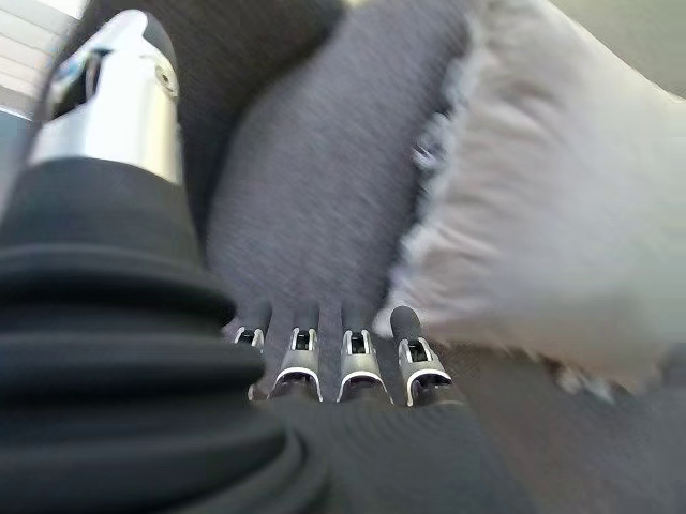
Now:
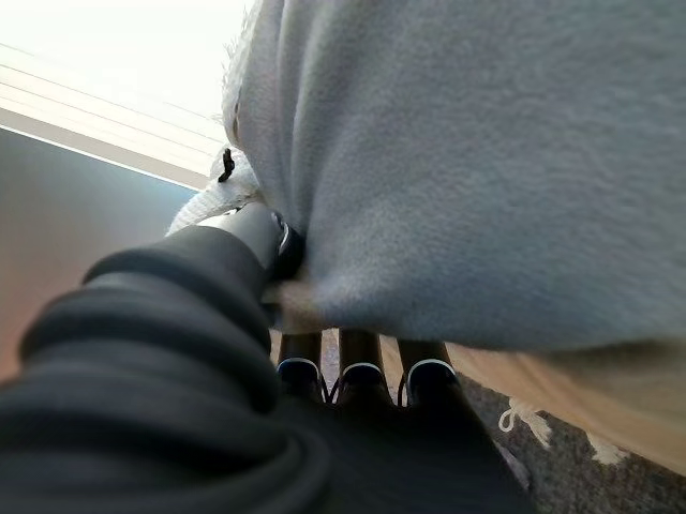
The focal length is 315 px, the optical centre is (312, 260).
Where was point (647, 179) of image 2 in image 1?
out of view
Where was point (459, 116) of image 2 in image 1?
out of view
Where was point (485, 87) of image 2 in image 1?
out of view
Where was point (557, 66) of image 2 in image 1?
out of view
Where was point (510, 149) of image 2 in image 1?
out of view
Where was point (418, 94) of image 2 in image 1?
out of view
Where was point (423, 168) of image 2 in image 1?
out of view
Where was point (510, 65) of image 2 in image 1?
out of view
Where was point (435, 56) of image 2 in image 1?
out of view
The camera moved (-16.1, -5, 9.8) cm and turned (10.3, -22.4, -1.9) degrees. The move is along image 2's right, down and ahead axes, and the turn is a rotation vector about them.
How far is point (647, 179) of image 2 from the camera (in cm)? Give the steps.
In image 1: out of view, so can't triangulate
Estimated depth ≈ 4.3 cm
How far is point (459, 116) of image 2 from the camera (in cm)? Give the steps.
In image 1: out of view, so can't triangulate
Estimated depth ≈ 5.7 cm
